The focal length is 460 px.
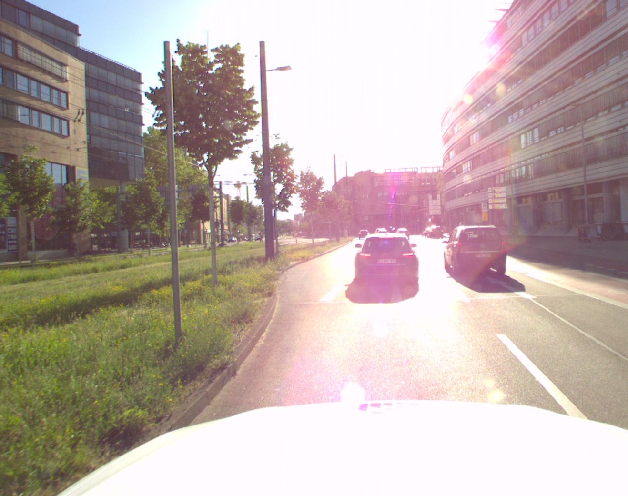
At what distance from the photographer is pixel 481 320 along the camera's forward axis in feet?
24.5

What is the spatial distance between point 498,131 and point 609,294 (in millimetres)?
45177

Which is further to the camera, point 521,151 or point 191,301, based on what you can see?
point 521,151

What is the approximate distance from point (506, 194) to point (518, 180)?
2.97 metres

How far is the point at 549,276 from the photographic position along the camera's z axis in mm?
13174

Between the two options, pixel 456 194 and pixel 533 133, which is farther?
pixel 456 194

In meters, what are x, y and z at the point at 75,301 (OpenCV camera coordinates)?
(-5.60, 1.24, 12.33)

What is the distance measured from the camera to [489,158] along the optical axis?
52.9 meters

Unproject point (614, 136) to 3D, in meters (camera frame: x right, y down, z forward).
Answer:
(21.14, -7.68, 29.10)

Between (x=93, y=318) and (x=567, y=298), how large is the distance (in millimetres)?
9385

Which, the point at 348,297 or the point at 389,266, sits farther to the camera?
the point at 389,266

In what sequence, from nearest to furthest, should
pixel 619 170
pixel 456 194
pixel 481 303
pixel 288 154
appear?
pixel 481 303 < pixel 288 154 < pixel 619 170 < pixel 456 194

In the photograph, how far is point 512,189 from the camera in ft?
151

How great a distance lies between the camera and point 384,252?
12.0m

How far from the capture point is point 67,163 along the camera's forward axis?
58.1m

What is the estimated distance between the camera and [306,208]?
34.4 m

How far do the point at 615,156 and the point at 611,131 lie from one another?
6.21 ft

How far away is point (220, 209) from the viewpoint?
178ft

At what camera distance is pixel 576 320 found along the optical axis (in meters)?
6.88

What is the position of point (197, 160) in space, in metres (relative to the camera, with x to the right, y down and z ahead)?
(-2.76, -2.16, 11.92)

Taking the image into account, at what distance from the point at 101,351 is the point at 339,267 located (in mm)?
13976

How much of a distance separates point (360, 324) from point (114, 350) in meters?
3.43

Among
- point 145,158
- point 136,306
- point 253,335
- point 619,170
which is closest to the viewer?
point 253,335
